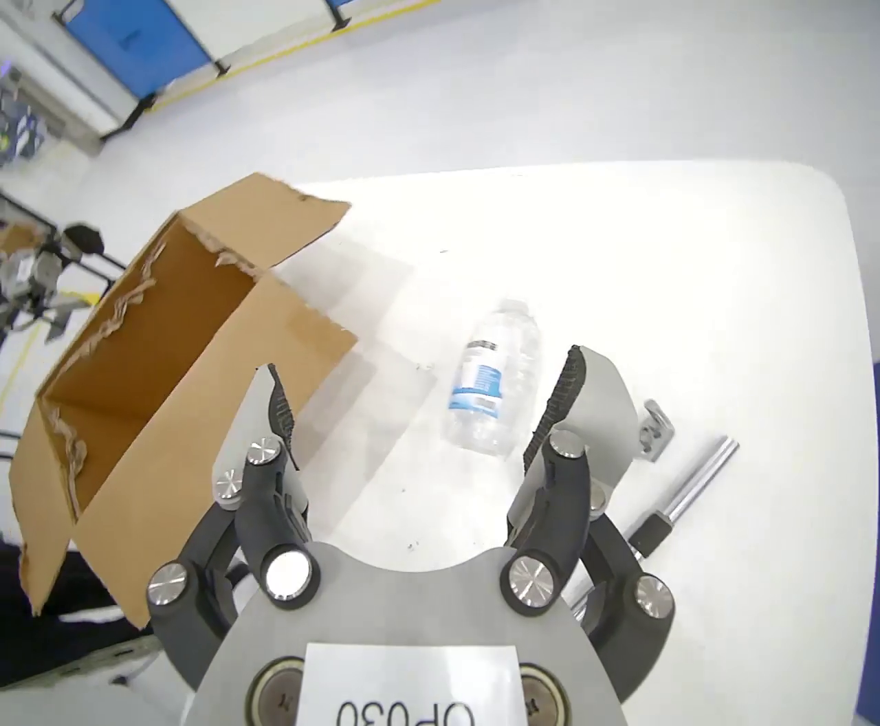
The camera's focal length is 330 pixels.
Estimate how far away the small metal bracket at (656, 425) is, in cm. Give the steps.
Real size ~ 5.0 cm
Edge pixels: (656, 460), (657, 404)
Size in pixels = sqrt((657 - 656)**2 + (460 - 404)**2) = 56 px
Depth = focal length * real size / size in pixels = 330 * 5.0 / 56 = 29.5 cm
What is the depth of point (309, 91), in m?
2.15
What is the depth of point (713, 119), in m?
1.05
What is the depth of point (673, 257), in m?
0.34
